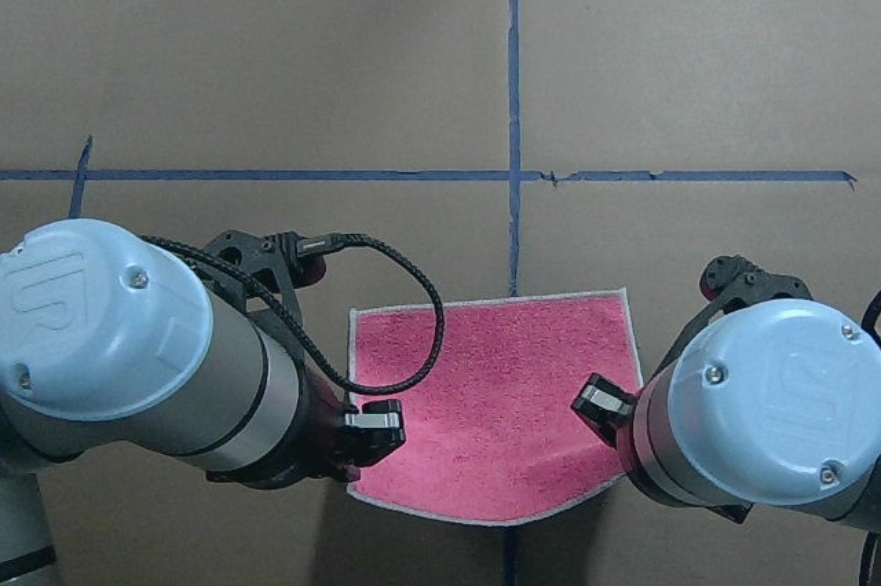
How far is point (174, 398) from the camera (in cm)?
39.0
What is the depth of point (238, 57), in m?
0.940
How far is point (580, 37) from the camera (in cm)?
95.4
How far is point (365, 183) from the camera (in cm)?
89.5
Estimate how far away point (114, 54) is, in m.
0.938
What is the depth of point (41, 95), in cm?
92.9
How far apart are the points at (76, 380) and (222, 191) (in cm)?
56.6
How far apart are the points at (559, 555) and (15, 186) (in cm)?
60.0
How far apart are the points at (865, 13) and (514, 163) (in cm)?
39.5
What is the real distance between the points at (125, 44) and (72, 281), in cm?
66.7
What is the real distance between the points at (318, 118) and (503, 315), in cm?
27.0
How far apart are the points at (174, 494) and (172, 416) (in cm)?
43.2
